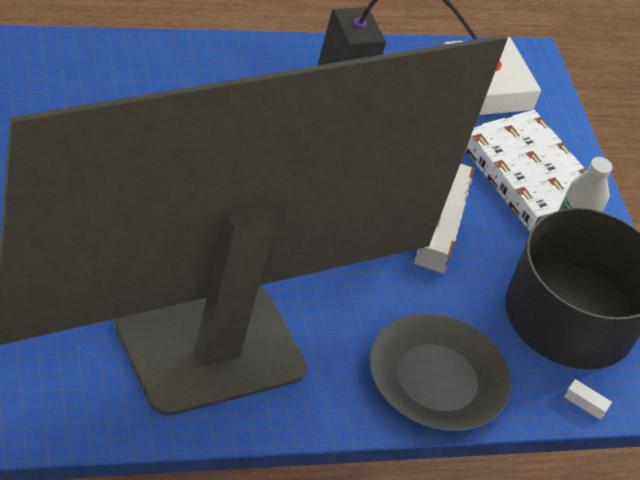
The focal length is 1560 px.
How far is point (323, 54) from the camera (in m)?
2.376
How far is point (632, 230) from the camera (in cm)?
219.4
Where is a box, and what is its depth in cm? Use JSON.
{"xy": [447, 224], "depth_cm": 222.8}
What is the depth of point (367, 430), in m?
2.007
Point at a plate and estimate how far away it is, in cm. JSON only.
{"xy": [440, 372], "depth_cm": 209.1}
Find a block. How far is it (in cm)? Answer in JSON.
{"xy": [587, 399], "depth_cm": 209.1}
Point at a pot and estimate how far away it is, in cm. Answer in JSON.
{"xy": [585, 278], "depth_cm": 226.3}
